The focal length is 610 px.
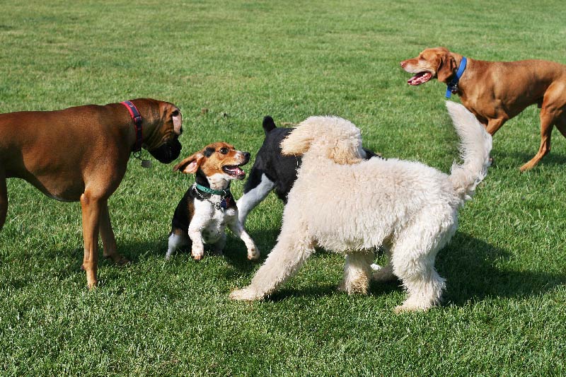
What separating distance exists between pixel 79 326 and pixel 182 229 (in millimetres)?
1436

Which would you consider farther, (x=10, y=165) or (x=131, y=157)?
(x=131, y=157)

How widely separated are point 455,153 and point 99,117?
17.9 feet

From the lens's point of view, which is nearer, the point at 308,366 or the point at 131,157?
the point at 308,366

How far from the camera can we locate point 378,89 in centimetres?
1255

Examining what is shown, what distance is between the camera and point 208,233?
5.42 meters

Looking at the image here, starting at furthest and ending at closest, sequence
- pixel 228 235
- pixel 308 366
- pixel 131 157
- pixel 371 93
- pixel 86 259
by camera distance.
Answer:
pixel 371 93, pixel 131 157, pixel 228 235, pixel 86 259, pixel 308 366

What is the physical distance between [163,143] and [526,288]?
3269 mm

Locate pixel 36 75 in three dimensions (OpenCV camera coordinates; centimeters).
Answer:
(-515, -237, 1271)

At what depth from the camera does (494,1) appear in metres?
28.6

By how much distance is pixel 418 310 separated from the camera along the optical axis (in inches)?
180

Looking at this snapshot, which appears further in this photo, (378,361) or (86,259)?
(86,259)

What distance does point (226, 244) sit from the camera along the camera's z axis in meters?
6.02

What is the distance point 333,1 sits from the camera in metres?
27.3

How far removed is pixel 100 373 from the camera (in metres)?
3.85

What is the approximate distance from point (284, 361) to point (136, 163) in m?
4.67

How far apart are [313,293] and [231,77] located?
895 centimetres

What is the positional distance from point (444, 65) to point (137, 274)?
17.1ft

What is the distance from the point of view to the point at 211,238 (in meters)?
5.47

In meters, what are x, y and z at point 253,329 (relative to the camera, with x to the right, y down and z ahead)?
(-0.21, 1.02, 4.36)

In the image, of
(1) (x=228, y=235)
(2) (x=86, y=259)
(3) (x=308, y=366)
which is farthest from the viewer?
(1) (x=228, y=235)

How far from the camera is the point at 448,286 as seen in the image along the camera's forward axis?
5.11 m

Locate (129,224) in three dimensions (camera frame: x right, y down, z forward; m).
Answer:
(-1.57, 0.37, 6.21)
